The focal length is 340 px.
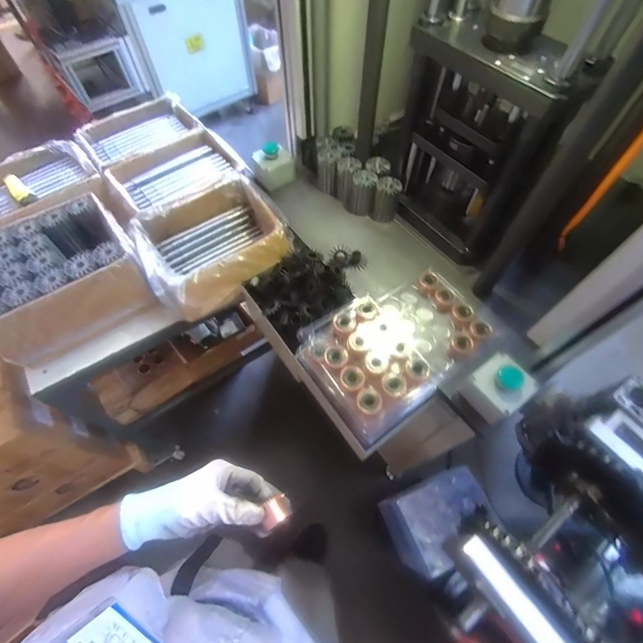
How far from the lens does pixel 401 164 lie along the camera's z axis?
726mm

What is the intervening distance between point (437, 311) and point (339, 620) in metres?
1.240

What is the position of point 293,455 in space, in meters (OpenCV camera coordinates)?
(-0.122, 0.582, 1.490)

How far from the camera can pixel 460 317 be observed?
2.050 ft

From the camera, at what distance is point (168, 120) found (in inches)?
39.29

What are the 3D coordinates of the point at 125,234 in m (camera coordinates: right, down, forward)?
(-0.422, -0.187, 0.738)

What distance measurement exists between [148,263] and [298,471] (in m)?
1.116

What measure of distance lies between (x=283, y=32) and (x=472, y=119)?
390mm

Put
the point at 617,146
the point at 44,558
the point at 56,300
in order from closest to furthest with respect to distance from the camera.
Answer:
the point at 44,558, the point at 617,146, the point at 56,300

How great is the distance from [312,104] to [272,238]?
303mm

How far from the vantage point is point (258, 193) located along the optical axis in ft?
2.645

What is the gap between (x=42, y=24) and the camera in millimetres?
1791

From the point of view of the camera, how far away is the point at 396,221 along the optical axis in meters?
0.775

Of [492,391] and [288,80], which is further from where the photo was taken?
[288,80]

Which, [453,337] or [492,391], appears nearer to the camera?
[492,391]

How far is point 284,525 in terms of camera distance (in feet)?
4.693

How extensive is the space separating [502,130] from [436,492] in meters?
0.736

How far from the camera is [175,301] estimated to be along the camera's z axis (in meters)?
0.691

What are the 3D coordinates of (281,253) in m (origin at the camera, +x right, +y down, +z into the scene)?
(-0.090, -0.151, 0.765)

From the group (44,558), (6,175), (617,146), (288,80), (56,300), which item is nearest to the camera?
(44,558)

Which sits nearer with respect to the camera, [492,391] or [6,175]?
[492,391]

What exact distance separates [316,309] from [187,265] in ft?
1.232

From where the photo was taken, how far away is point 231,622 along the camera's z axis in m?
0.358
